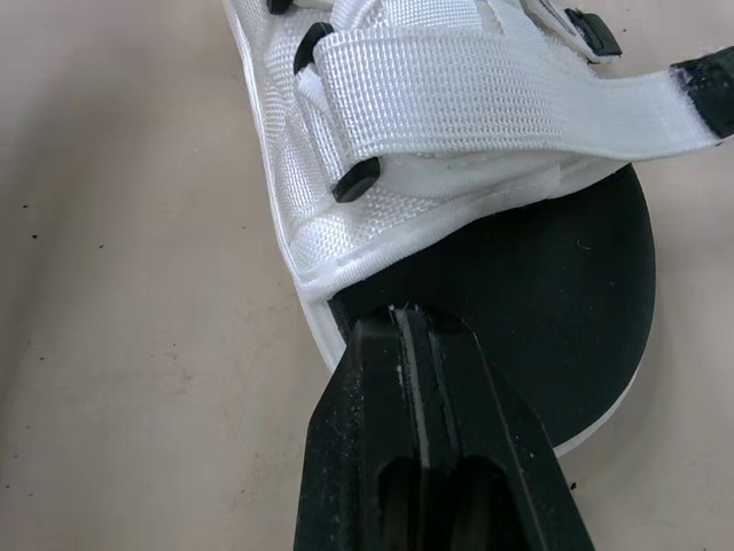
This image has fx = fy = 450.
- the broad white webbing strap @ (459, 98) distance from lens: 7.7 cm
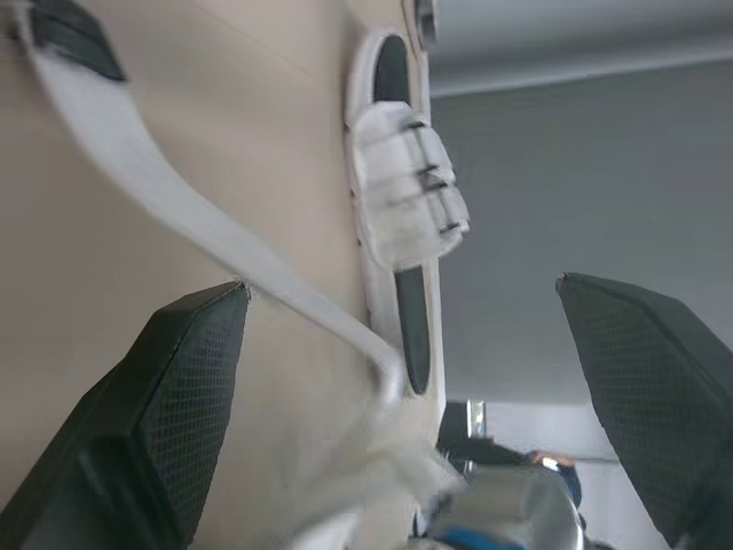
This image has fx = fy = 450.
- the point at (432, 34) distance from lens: 52.4 cm
